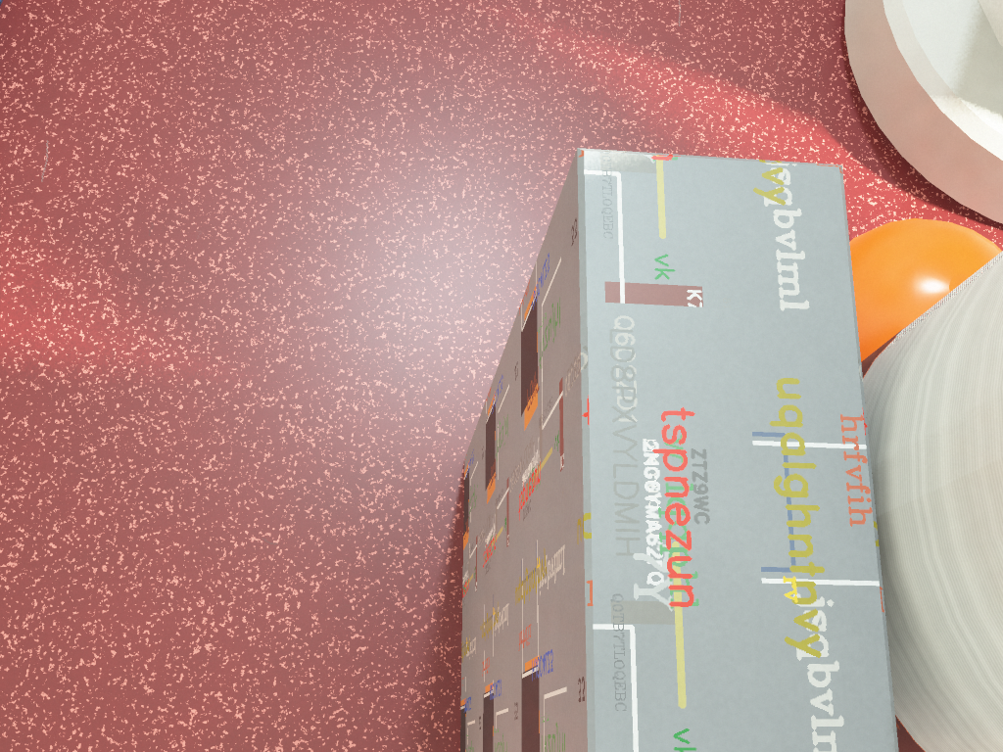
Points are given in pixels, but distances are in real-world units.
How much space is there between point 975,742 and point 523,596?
75mm

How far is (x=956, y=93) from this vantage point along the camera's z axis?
1.134 feet

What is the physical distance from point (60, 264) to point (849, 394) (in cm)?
24.9

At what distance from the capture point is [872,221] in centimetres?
36.9

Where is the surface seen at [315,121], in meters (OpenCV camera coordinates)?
(-0.056, -0.077, 0.357)

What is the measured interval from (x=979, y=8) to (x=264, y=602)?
0.895ft

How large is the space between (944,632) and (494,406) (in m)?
0.129

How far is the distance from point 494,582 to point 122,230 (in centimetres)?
16.7

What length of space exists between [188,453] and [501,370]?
115mm

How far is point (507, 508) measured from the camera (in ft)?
0.738

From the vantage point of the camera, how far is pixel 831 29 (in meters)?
0.390

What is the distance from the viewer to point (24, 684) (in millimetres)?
298

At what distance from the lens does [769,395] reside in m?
0.154

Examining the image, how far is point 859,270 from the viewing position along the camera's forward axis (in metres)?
0.312

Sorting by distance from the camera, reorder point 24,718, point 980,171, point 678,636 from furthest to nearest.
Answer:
point 980,171 > point 24,718 > point 678,636

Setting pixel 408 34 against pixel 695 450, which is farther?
pixel 408 34

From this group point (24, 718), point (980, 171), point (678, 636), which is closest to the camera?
point (678, 636)

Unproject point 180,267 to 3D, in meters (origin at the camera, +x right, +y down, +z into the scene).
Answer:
(-0.092, -0.031, 0.337)

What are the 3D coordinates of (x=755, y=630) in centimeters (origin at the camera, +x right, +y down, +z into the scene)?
(3.1, 3.1, 14.4)

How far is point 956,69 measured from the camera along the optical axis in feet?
1.143

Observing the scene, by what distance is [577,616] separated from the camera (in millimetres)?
148

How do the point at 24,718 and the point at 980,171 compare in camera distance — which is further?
the point at 980,171

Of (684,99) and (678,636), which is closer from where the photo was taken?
(678,636)
